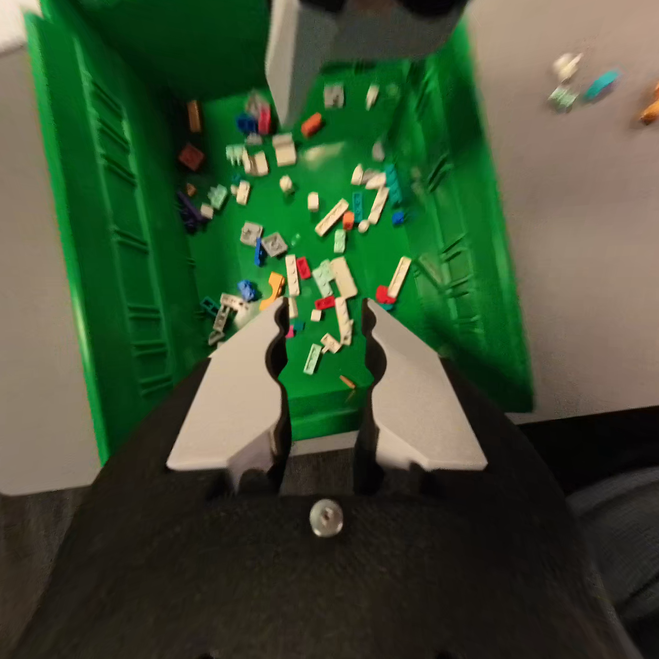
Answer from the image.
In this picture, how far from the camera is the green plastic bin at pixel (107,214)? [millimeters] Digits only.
163
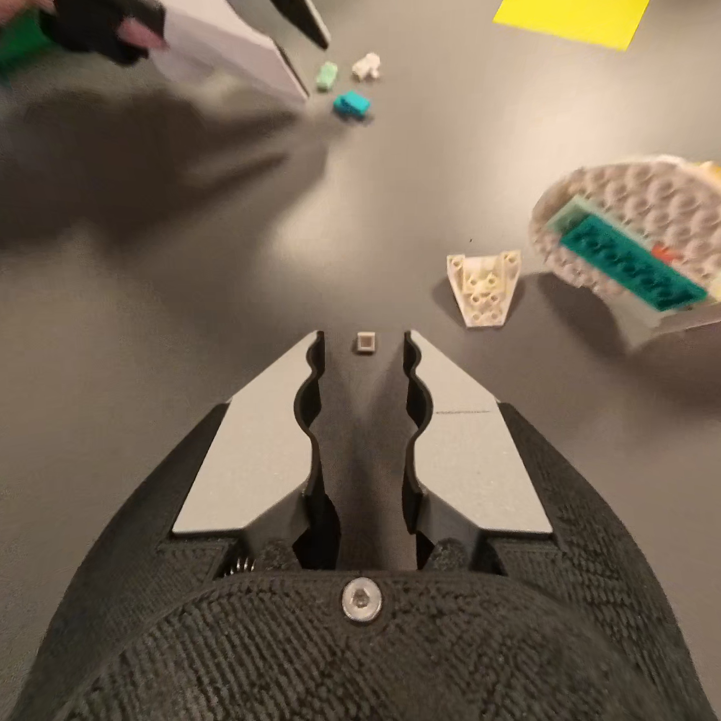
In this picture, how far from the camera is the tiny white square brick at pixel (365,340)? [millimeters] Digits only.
157
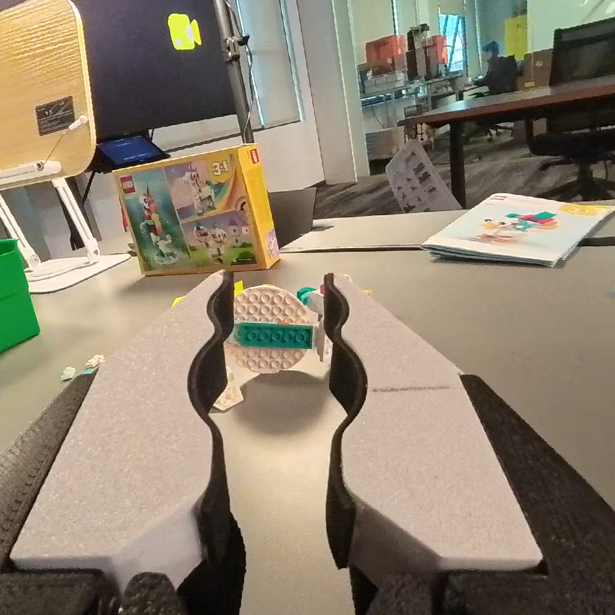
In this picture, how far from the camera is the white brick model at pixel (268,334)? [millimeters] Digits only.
325
